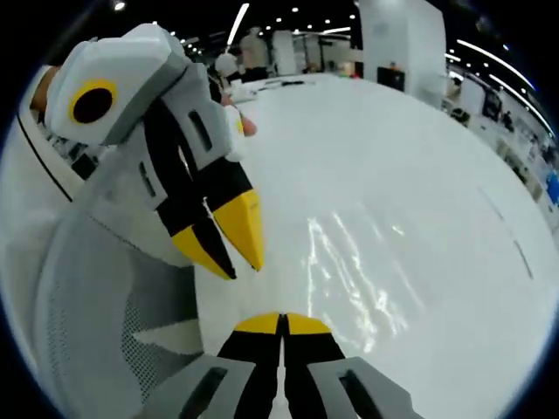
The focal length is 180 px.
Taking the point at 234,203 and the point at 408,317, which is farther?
the point at 408,317

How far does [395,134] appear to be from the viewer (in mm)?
368

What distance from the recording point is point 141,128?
0.267 feet

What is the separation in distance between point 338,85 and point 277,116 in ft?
2.096

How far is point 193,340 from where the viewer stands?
0.513 feet

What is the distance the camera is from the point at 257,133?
42.7 centimetres

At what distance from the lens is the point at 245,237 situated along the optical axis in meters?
0.104

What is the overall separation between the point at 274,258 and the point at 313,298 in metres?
0.063

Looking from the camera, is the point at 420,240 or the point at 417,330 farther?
the point at 420,240

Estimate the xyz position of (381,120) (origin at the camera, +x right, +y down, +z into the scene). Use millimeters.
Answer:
(302, -302, 428)

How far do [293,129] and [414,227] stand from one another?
35.0cm

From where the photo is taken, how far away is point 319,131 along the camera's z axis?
394 millimetres

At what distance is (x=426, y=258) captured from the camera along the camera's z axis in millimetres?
173

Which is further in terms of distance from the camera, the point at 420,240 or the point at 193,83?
the point at 420,240

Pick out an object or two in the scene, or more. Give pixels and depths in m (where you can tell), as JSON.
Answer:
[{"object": "desk", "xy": [419, 157], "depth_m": 0.302}, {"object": "clear bag", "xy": [346, 266]}]

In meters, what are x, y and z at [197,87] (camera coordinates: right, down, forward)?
(-0.044, -0.073, 0.073)

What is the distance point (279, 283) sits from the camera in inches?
7.39

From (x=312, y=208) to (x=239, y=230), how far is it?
0.161 meters
